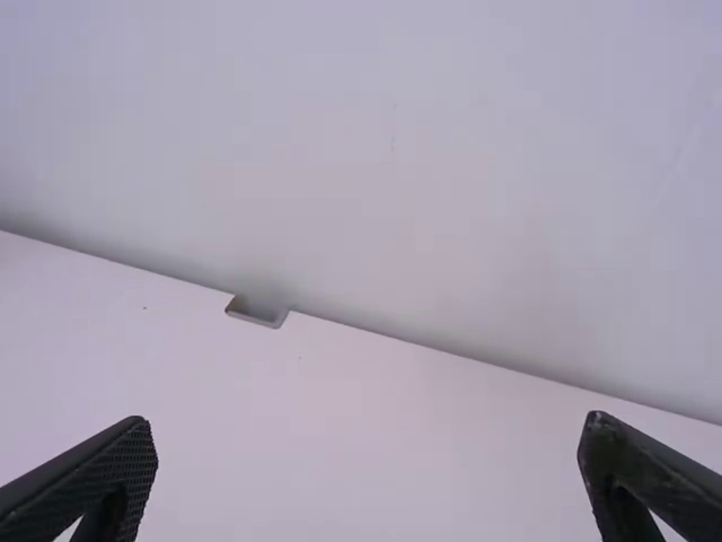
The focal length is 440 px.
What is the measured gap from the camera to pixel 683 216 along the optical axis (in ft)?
1.108

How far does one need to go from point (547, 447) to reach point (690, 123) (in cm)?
27.8

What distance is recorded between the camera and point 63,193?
51.1 cm

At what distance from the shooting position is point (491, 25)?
302 mm

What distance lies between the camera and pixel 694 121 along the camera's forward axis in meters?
0.300

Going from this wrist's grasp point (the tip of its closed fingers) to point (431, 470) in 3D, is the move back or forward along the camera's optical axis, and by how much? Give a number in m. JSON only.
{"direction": "forward", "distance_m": 0.267}

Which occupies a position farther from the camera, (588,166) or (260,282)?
(260,282)

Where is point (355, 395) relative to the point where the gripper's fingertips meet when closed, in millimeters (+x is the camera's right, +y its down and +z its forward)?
(-7, 76, 316)

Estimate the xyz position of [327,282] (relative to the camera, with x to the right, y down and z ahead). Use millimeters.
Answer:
(-38, 7, 480)

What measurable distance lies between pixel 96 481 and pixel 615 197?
1.233 ft

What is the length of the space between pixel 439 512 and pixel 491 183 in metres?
0.264

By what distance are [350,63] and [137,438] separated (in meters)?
0.323

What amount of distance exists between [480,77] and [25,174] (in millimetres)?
514

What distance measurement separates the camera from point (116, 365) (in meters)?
0.410

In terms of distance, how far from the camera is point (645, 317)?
39.8cm

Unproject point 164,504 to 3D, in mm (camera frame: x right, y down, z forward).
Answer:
(-145, 167, 321)

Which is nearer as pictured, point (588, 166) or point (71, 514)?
point (71, 514)

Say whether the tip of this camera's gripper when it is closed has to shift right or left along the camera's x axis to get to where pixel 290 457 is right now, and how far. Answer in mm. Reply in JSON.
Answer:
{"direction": "left", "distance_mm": 59}

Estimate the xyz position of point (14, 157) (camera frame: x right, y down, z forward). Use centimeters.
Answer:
(-39.7, -13.5, 49.9)

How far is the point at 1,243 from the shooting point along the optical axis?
1.720 feet

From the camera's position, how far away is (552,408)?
1.385ft

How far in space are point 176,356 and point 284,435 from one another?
137 mm

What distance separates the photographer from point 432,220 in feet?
1.316

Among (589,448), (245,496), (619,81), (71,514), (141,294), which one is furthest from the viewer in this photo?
(141,294)

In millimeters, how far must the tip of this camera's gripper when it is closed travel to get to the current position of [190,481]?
301

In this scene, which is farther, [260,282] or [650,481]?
[260,282]

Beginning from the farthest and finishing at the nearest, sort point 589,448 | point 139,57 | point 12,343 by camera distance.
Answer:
point 12,343 > point 139,57 > point 589,448
